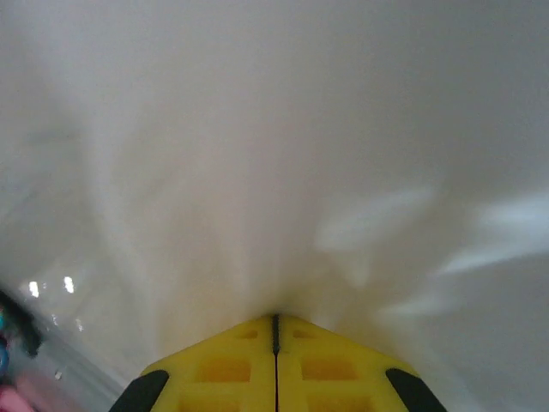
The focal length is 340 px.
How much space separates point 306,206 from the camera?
86 mm

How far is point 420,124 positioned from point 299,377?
0.053 metres

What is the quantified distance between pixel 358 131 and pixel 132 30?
0.063 meters

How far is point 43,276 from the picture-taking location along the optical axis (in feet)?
0.700

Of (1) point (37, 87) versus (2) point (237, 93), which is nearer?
(2) point (237, 93)

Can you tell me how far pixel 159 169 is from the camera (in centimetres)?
10.7

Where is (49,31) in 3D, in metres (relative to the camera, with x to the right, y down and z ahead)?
(-0.067, -0.053, 0.101)

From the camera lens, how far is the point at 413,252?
77mm

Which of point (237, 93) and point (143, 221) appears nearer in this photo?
point (237, 93)

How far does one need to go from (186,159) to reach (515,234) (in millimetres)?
82

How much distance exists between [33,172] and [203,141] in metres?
0.106

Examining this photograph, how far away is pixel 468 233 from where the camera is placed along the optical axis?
0.225 feet

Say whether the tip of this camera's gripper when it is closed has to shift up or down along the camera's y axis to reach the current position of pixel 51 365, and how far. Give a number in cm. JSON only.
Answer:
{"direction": "down", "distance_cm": 12.1}

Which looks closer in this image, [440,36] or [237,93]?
[440,36]

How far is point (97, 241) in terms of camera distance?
152 mm

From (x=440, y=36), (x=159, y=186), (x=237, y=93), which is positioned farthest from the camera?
(x=159, y=186)

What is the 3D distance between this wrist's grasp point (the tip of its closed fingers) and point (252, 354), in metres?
0.023

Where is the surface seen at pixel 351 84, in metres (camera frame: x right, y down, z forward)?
(0.016, -0.024, 0.066)

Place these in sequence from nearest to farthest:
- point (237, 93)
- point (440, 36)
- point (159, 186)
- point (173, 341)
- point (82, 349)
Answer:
point (440, 36), point (237, 93), point (159, 186), point (173, 341), point (82, 349)

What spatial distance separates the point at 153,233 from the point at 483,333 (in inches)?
4.20

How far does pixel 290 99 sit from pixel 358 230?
1.36 inches

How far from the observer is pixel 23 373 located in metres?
0.426

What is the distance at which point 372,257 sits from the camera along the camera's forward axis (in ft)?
0.273

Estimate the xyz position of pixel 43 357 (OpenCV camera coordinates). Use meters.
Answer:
(-0.223, 0.147, 0.328)

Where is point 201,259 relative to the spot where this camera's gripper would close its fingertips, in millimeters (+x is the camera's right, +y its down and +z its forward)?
(-26, -17, 26)

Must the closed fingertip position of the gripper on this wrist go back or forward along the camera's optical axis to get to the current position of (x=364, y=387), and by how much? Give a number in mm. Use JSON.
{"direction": "back", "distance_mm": 34}

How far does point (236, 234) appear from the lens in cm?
10.3
